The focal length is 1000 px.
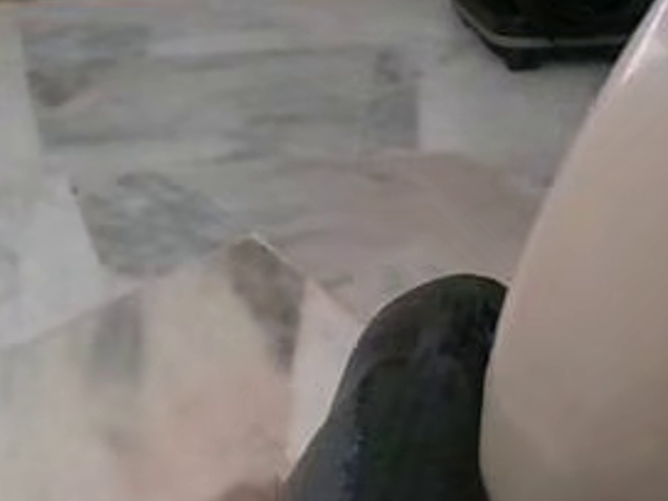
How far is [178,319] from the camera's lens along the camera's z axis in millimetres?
1125

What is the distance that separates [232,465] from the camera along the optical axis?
3.181 feet

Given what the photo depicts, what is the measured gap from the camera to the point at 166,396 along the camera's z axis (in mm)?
1042

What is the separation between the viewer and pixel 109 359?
3.564 feet

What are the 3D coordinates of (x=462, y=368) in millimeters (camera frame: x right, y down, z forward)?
(9, 8, 68)

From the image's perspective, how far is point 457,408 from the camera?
0.07 m

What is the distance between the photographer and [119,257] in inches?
47.59

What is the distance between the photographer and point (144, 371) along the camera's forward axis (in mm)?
1071

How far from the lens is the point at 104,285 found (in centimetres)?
117.7

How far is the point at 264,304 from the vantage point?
3.730 ft
